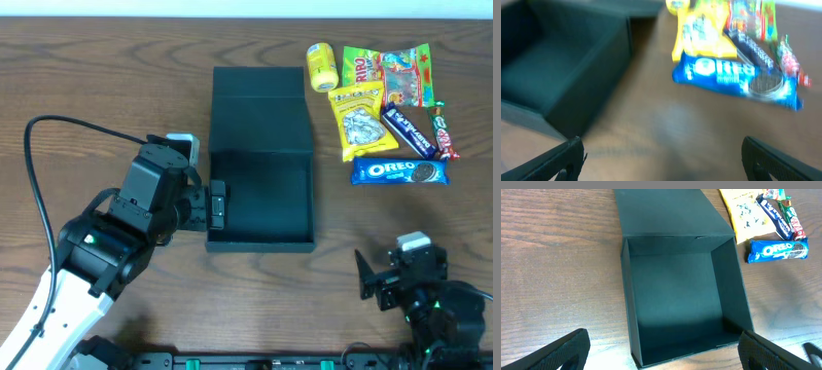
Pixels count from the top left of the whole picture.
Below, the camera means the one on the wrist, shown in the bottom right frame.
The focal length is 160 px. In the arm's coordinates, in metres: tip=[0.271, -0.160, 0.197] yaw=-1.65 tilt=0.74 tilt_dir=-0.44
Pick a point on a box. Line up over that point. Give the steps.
Box: at (676, 295)
Where the gripper would land: (625, 323)
Gap right in the picture ≈ 0.096 m
Gap up in the picture ≈ 0.054 m
Picture right, in the arm's axes = (cos(yaw), sin(yaw)) = (cos(-1.65), sin(-1.65)) = (-0.079, -0.997)
Picture up, in the arm's axes = (-sin(yaw), cos(yaw)) = (0.997, -0.079)
Move = gap right × picture right + gap up × picture up = 0.096 × (-0.079, -0.997) + 0.054 × (0.997, -0.079) = (0.046, -0.100) m
Target = tip + move = (0.271, -0.160) + (0.046, -0.100) = (0.317, -0.260) m
Length of the move = √(0.046² + (-0.100)²) = 0.110 m
Lined up to begin with (within 0.02 m)? 0.110 ≥ 0.02, so no
